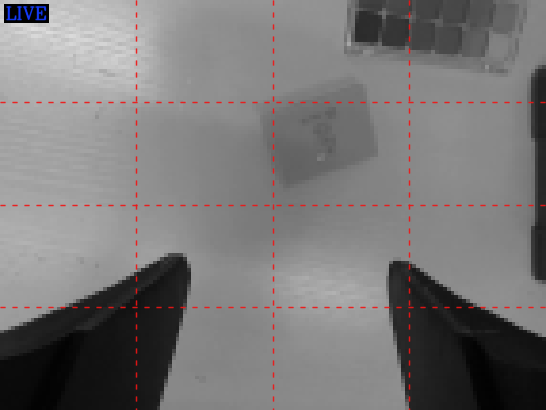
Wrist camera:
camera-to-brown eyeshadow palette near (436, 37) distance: 0.307 m.
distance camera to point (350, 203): 0.336 m.
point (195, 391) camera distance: 0.359 m.
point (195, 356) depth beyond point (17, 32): 0.085 m.
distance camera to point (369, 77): 0.309 m.
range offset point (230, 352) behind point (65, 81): 0.078 m.
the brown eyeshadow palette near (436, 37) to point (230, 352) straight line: 0.280 m.
